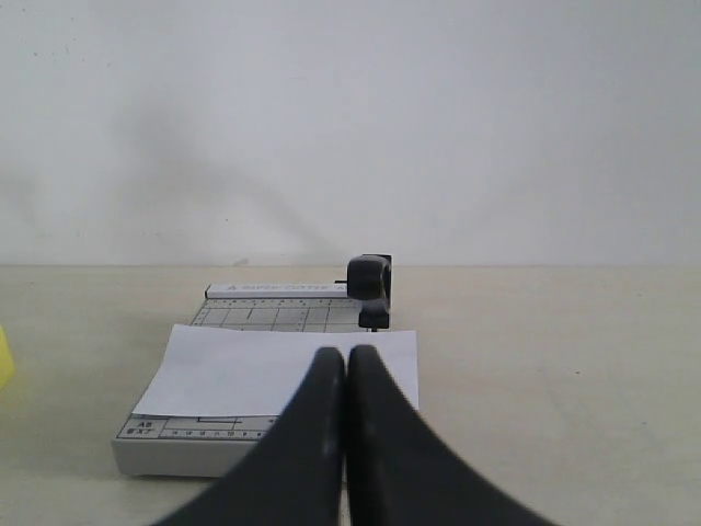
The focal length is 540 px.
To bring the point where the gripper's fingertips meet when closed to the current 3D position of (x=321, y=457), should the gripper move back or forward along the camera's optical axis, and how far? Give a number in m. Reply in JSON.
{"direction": "back", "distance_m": 0.045}

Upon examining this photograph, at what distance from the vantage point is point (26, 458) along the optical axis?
0.419 metres

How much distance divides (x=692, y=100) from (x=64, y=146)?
731 millimetres

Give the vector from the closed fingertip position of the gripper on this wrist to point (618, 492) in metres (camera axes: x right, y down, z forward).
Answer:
(0.180, 0.136, 0.243)

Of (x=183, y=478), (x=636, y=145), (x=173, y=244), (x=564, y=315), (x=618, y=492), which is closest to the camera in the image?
(x=618, y=492)

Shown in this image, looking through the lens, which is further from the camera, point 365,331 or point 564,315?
point 564,315

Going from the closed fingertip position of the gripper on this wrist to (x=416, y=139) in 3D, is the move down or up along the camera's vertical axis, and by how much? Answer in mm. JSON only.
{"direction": "up", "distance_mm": 149}

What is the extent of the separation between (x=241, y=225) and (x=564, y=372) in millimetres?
418

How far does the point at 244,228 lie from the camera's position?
2.300 feet

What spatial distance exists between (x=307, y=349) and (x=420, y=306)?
0.583ft

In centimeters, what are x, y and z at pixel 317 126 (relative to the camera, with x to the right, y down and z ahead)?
(-3.8, -13.4, 63.6)

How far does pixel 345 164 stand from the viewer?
65.2 centimetres

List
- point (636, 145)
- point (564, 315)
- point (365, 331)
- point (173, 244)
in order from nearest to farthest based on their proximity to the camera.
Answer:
1. point (365, 331)
2. point (564, 315)
3. point (636, 145)
4. point (173, 244)

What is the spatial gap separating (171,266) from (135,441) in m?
0.379

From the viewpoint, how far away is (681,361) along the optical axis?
1.606 ft

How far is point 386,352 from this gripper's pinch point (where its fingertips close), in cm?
34.8

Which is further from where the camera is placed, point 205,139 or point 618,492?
point 205,139

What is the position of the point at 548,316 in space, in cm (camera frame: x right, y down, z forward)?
(20.9, 8.0, 57.1)

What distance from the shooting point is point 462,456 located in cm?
39.9

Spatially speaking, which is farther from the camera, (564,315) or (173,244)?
(173,244)

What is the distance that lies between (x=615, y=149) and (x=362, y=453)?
2.041 feet

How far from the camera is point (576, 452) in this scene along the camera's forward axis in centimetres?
39.8

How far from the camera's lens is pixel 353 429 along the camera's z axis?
95mm

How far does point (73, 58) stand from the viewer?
633mm

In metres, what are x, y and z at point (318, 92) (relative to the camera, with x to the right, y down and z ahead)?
(-0.036, -0.169, 0.619)

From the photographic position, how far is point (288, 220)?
2.264 ft

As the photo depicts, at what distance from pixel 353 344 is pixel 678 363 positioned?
0.956 feet
